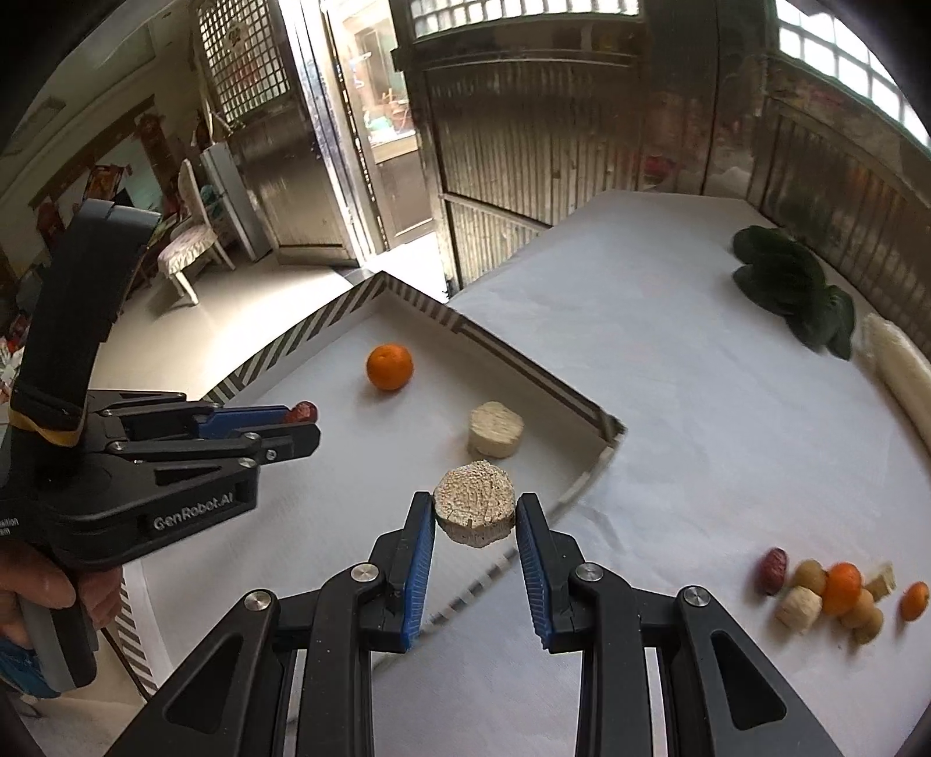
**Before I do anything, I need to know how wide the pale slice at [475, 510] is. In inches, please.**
1.0in

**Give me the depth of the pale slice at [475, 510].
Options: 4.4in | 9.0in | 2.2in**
4.4in

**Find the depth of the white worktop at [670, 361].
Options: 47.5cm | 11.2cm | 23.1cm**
23.1cm

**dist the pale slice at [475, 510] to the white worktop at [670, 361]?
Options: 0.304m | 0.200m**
0.200m

